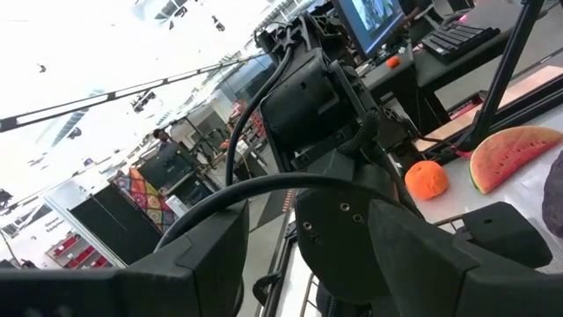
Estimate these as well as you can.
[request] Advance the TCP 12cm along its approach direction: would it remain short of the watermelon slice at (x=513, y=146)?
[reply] yes
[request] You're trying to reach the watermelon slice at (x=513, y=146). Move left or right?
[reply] Hmm, right.
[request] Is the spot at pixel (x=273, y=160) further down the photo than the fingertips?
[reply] No.
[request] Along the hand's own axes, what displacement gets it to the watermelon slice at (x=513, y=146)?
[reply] Go 31.9cm right, 6.4cm down and 29.4cm forward.
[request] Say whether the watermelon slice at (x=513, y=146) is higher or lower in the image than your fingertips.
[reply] In the image, the watermelon slice at (x=513, y=146) appears higher than the fingertips.
